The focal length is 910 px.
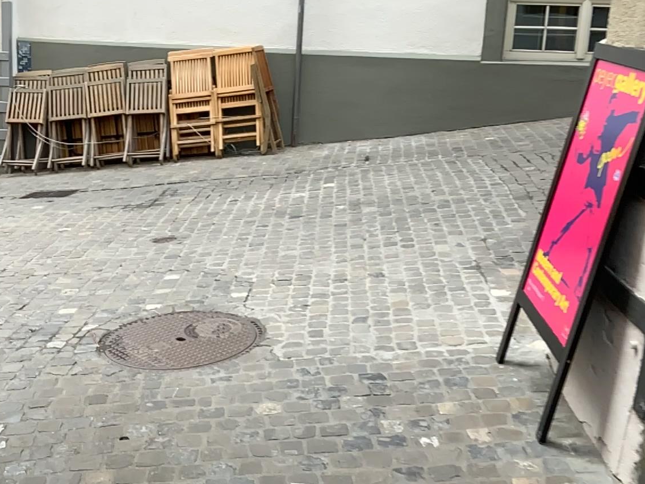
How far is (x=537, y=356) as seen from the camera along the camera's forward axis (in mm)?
3742

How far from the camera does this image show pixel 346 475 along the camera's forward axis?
112 inches

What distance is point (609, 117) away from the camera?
122 inches

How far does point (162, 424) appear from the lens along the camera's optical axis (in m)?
3.22

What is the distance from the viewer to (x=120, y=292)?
4.80m

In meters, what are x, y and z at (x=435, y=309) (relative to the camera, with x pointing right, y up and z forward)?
(0.52, -0.31, 4.28)

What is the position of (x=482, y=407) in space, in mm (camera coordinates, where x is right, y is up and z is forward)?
(563, -587, 3283)

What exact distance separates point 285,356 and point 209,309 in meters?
0.78

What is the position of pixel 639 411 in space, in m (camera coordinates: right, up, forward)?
(0.91, -0.49, 2.70)

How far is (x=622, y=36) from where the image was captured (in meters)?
3.18

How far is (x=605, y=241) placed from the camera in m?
3.12

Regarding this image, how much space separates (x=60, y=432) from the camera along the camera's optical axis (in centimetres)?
317

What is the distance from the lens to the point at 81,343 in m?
4.07
